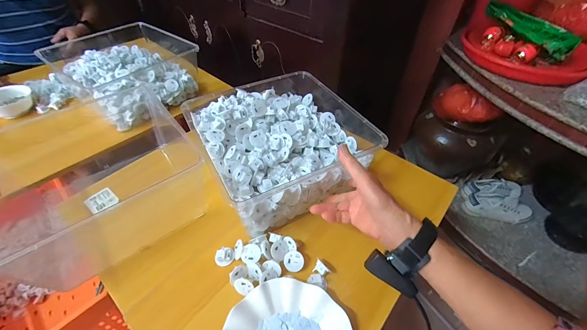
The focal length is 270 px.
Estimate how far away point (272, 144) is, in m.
0.497
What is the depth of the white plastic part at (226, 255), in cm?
45.8
